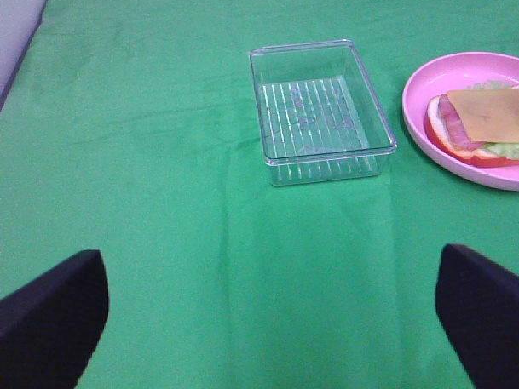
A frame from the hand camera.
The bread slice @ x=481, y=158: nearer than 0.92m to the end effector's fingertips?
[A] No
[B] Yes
B
